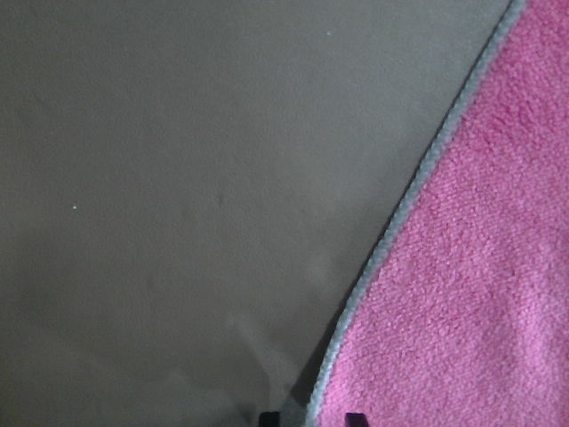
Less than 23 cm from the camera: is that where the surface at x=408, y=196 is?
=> Yes.
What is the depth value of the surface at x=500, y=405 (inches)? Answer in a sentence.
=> Along the camera's viewing axis, the surface at x=500, y=405 is 7 in out.
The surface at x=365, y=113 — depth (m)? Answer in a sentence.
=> In this image, the depth of the surface at x=365, y=113 is roughly 0.15 m.
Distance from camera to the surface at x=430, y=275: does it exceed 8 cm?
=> Yes.
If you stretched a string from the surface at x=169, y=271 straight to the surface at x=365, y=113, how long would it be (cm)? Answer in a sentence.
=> Measured point to point, the surface at x=169, y=271 and the surface at x=365, y=113 are 9 cm apart.
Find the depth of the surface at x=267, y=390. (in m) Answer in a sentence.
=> Looking through the camera, the surface at x=267, y=390 is about 0.16 m away.
